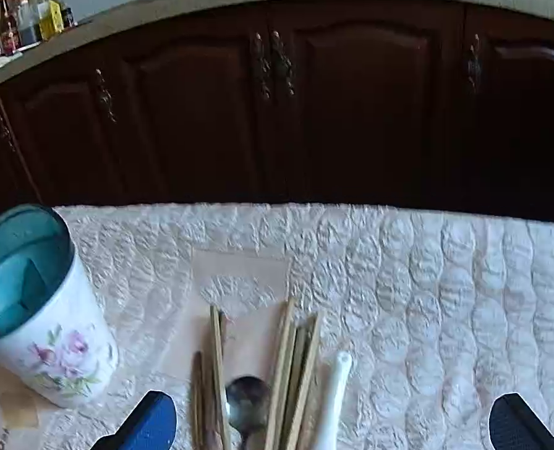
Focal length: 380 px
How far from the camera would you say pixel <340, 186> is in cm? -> 96.9 centimeters from the camera.
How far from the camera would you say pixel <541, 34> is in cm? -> 63.6 centimeters from the camera.
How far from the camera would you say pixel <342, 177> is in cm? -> 95.3 centimeters from the camera.
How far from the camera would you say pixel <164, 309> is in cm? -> 38.5 centimeters from the camera.
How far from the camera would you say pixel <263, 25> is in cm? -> 74.7 centimeters from the camera.
